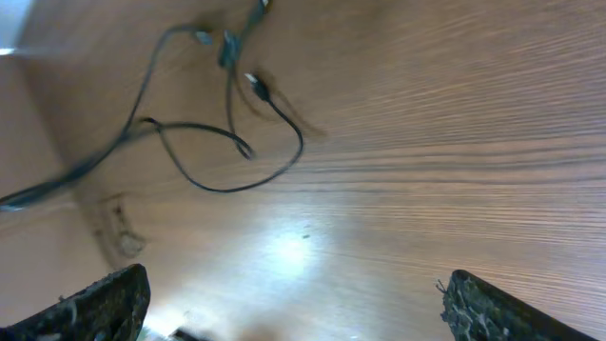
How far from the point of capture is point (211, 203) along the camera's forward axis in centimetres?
43.0

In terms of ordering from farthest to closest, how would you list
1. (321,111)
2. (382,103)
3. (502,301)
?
1. (321,111)
2. (382,103)
3. (502,301)

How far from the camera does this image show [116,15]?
426 mm

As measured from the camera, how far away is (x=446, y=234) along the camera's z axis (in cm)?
23.8

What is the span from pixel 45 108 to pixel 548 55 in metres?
0.997

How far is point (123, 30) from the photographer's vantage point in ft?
1.404

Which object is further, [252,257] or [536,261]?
[252,257]

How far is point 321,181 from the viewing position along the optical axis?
11.67 inches

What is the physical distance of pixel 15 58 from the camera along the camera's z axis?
2.591ft

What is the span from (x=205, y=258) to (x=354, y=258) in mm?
291

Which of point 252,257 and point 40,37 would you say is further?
point 40,37

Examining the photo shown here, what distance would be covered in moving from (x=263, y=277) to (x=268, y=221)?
9.6 cm

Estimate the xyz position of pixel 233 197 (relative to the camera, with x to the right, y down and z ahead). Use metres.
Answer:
(-0.089, 0.034, 0.393)

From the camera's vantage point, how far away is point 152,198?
0.547m

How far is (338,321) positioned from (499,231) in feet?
0.689

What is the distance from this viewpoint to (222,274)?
481mm

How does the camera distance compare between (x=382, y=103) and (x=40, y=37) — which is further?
(x=40, y=37)

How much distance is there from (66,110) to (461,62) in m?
0.799

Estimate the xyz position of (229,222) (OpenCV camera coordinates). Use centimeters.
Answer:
(-9.9, 7.0, 41.8)

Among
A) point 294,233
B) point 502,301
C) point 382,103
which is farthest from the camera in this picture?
point 294,233

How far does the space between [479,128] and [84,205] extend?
97.0 centimetres

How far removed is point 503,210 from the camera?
0.207 meters

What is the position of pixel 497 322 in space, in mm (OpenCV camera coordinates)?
(45, 36, 72)
